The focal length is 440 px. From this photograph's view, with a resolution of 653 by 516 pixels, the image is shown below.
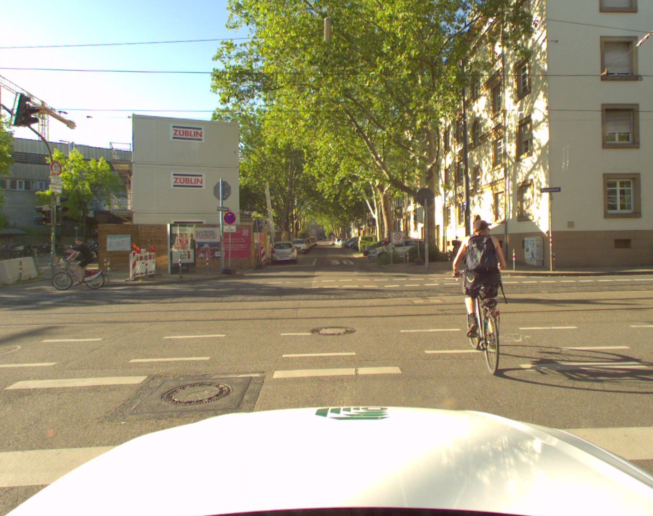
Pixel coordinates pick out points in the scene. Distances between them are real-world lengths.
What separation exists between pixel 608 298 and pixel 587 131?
12.3 m

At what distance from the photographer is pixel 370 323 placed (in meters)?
7.99

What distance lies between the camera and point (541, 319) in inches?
318

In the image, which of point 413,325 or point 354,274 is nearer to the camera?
point 413,325

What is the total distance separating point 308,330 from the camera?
762 cm

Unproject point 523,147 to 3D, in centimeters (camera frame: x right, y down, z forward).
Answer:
(1041, -576, 2265)

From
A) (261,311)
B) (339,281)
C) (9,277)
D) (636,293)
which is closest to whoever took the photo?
(261,311)

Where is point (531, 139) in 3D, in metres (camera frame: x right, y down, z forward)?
(10.43, -5.95, 21.74)

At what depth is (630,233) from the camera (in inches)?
775

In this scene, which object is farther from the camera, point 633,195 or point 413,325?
point 633,195

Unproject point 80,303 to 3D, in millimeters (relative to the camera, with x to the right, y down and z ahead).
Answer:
(-6725, 1195, 12411)

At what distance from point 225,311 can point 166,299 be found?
3453 millimetres

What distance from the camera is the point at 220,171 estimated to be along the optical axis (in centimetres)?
2719

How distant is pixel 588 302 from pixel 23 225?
7018 cm

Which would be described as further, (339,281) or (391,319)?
(339,281)

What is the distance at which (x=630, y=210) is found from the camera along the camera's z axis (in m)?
19.9

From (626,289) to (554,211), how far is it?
8422mm

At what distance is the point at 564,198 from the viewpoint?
19.6 m

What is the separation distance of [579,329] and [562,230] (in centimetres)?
1448

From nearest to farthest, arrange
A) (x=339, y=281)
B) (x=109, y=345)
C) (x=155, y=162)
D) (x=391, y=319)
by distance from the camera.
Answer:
1. (x=109, y=345)
2. (x=391, y=319)
3. (x=339, y=281)
4. (x=155, y=162)

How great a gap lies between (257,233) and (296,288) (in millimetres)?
14114

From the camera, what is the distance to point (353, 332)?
23.9 ft

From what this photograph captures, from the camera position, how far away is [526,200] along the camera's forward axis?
22.6 m
